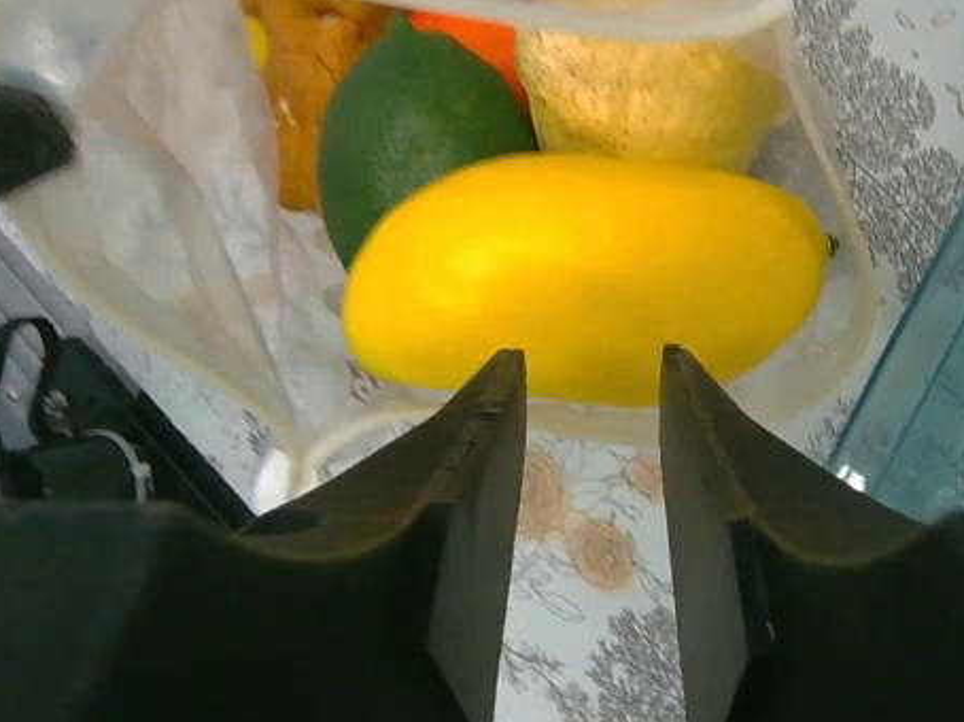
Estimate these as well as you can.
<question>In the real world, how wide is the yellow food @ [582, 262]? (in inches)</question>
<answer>~2.3 in</answer>
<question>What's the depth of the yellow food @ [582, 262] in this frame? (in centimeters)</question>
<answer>~17.8 cm</answer>
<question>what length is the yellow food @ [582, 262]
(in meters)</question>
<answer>~0.112 m</answer>
